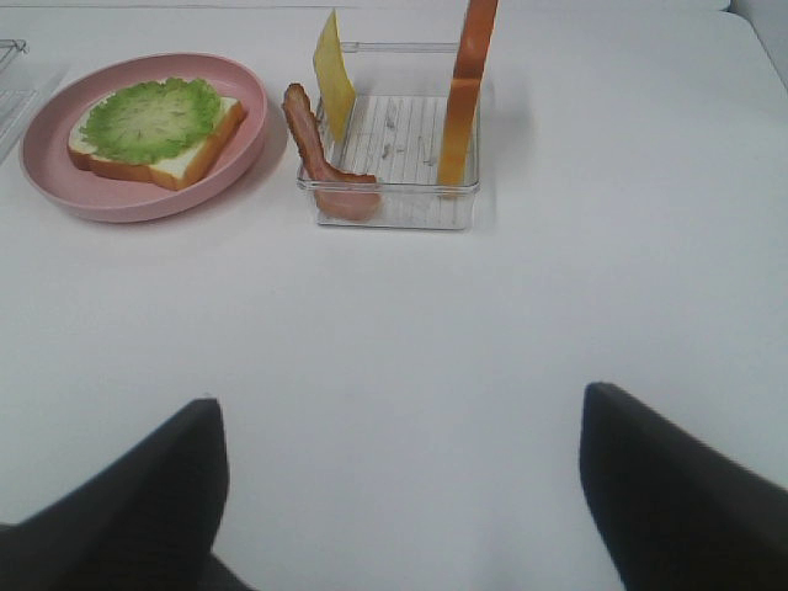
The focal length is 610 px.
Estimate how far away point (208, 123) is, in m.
0.52
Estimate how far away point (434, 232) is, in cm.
47.2
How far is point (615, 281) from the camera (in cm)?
43.5
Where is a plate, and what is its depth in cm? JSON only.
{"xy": [89, 196], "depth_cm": 50.3}
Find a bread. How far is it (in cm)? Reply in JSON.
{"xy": [181, 171], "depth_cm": 49.1}
